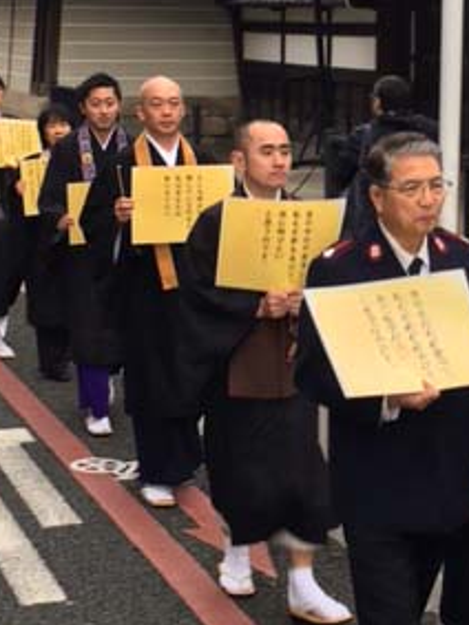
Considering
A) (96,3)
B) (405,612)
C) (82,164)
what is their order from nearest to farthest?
(405,612) < (82,164) < (96,3)

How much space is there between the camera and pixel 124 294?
640 cm

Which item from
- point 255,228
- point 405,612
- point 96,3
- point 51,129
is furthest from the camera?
point 96,3

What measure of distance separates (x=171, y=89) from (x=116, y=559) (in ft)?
6.78

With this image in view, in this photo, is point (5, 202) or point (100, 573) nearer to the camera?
point (100, 573)

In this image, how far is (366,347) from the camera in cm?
350

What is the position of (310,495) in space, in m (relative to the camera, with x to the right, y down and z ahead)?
(0.27, 0.63, 4.86)

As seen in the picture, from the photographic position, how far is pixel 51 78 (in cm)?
1922

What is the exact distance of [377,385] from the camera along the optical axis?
3.43 metres

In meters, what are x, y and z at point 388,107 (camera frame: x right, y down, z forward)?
(0.80, -1.07, 7.10)

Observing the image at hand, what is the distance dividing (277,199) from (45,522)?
2.01m

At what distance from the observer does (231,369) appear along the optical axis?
191 inches

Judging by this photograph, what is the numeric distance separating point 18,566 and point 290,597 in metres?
1.17

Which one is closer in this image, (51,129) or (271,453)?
(271,453)

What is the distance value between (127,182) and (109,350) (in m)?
1.06

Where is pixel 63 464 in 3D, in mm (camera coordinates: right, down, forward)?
(-827, 733, 6804)

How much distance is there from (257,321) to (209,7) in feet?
51.9

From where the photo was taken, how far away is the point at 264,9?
61.7 ft

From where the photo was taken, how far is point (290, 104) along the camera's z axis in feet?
60.1

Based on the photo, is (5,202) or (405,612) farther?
(5,202)

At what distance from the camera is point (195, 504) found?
6240mm

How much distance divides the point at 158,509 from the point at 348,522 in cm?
257

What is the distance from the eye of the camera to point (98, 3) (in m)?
19.2
